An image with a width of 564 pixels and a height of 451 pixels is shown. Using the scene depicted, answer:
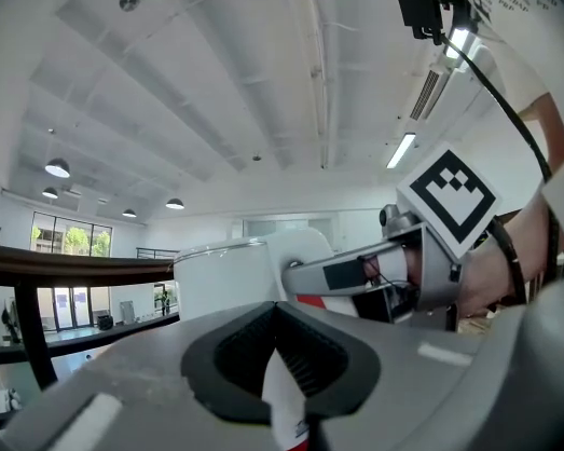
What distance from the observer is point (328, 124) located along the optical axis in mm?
2678

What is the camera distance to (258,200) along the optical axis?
4.70m

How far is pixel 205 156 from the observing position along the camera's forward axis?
4.03m

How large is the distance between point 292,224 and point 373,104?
463.2 cm

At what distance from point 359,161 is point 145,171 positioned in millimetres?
6415

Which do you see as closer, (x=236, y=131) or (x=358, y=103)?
(x=358, y=103)

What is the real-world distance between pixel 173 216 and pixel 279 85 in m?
5.53

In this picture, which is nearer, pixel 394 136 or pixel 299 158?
pixel 394 136

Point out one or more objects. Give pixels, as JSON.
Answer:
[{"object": "kettle", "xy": [228, 277]}]

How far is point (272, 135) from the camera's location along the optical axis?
3.32 metres

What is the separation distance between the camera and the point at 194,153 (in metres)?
3.83

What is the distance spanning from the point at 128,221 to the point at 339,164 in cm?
796.9

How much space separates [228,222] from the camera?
4980mm

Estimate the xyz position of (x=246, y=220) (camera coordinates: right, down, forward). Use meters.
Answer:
(-1.434, -0.191, 6.456)

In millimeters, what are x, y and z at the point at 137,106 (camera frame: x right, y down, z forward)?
(-2740, -2281, 1990)

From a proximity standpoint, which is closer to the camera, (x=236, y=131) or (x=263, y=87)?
(x=263, y=87)

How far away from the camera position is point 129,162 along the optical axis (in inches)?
135.97

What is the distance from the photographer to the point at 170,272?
0.49 meters
